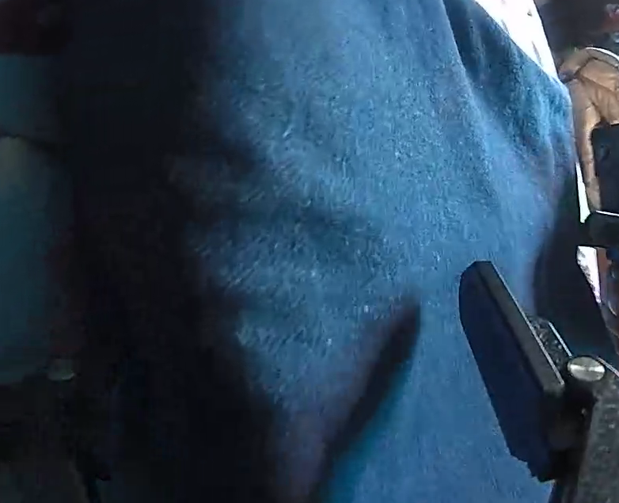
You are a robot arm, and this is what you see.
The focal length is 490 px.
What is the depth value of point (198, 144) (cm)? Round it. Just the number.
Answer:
9
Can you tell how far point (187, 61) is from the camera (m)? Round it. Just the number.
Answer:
0.09
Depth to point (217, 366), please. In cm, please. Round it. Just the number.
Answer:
10
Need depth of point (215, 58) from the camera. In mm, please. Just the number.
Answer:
93
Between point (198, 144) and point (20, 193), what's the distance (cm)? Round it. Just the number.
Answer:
5
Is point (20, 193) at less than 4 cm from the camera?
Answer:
no
